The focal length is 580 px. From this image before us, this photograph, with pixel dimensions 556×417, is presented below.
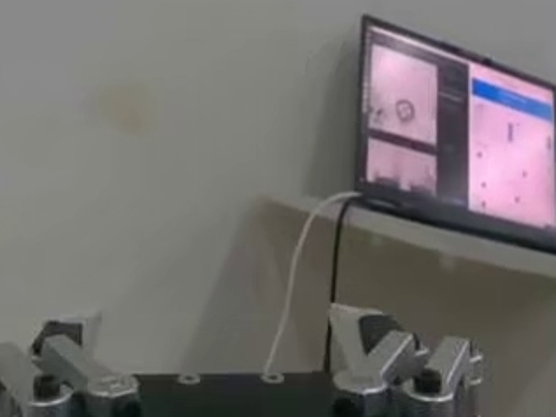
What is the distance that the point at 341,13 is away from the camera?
2.612 ft

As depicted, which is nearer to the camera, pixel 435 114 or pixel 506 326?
pixel 435 114

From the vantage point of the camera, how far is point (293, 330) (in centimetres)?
78.7

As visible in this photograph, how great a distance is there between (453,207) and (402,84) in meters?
0.173

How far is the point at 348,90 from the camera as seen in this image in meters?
0.814

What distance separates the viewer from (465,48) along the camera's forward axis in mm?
901

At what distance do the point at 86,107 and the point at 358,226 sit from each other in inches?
13.58

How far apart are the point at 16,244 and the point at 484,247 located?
48.6 cm

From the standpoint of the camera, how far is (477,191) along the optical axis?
0.818 meters

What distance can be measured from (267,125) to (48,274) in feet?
1.098

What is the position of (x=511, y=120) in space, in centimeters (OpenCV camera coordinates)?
(33.0, -12.8, 88.1)

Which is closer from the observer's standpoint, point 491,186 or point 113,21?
point 113,21

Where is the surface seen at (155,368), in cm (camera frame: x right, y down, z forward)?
(-15.7, 20.4, 72.9)

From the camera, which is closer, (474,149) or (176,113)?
(176,113)

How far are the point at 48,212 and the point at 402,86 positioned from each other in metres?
0.481

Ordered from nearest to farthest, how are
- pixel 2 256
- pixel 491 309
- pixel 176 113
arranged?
pixel 2 256
pixel 176 113
pixel 491 309

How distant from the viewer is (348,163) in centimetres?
82.7

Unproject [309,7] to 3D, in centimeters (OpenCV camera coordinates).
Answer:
(4.0, -26.7, 77.3)

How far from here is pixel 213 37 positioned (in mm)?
716

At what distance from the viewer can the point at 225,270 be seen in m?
0.758

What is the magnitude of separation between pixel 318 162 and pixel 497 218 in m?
0.249

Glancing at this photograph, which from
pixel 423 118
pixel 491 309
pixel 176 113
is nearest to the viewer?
pixel 176 113

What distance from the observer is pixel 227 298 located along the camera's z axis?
76.3cm
